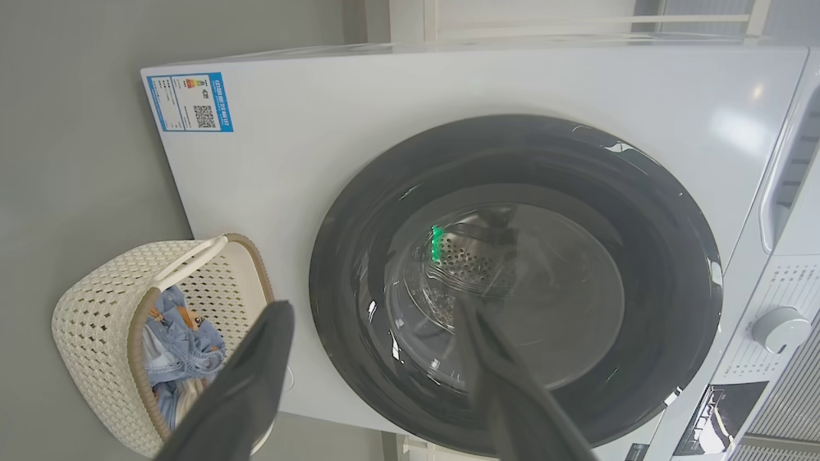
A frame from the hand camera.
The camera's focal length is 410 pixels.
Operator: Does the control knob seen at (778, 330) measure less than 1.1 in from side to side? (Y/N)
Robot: N
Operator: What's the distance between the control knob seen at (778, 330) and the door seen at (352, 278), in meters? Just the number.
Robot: 0.482
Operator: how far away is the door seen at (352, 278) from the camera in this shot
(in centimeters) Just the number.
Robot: 50.6
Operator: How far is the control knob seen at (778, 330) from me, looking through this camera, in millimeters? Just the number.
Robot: 433
